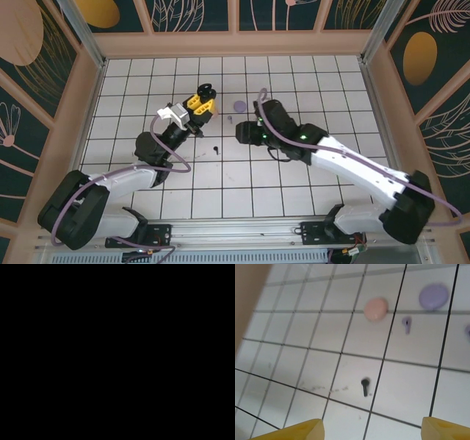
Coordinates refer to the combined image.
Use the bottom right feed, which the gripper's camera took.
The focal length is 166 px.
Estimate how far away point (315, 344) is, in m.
0.398
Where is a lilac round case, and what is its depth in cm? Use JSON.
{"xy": [433, 295], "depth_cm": 28.6}
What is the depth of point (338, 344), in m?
0.370
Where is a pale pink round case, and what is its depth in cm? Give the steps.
Location: (376, 308)
Edges: (364, 309), (388, 309)
Apparent size = 388 - 364 = 24 px
Actual size ≈ 5.0 cm
Depth = focal length * actual size / apparent size = 166 * 5.0 / 24 = 34.6 cm
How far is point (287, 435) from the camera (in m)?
0.071
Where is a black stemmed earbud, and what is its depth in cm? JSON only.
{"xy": [365, 386], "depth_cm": 30.9}
